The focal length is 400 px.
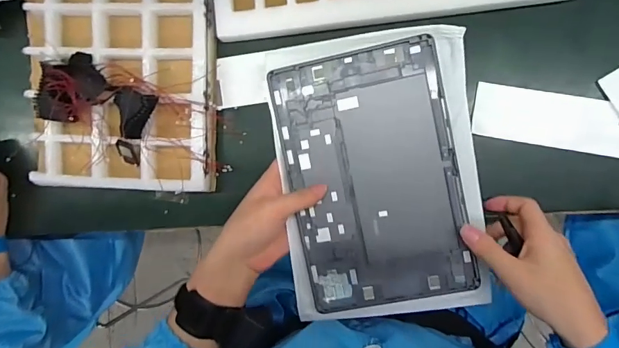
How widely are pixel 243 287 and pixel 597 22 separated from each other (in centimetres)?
44.2

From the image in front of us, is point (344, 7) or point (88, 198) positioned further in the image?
point (88, 198)

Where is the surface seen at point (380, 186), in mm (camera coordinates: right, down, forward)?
(73, 13, 411)

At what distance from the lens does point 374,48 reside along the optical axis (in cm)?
40.0

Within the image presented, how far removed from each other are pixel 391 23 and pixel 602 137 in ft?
0.82

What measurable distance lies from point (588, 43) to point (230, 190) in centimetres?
41.8

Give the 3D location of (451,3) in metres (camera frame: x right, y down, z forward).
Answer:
(0.144, -0.172, 0.408)

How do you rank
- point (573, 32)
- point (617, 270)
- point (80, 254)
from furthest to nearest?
point (80, 254) > point (617, 270) > point (573, 32)

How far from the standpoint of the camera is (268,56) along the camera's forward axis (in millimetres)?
412

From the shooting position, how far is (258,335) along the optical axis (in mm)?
368

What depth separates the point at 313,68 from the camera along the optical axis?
407 mm

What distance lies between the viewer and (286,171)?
41.5cm

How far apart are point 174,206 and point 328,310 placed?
0.22 m

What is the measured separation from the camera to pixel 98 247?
0.67m

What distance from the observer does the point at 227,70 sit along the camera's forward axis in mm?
459

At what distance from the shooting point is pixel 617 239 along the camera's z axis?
59.2cm

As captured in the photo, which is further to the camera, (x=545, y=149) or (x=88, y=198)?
(x=88, y=198)

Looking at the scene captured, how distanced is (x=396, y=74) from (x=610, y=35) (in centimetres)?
22.3

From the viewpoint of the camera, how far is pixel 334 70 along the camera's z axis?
0.41m

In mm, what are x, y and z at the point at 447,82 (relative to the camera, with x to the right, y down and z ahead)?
(140, -93, 409)

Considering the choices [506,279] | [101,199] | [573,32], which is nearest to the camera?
[506,279]

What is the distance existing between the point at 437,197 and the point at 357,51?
0.545ft

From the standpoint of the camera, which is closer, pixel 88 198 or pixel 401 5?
pixel 401 5
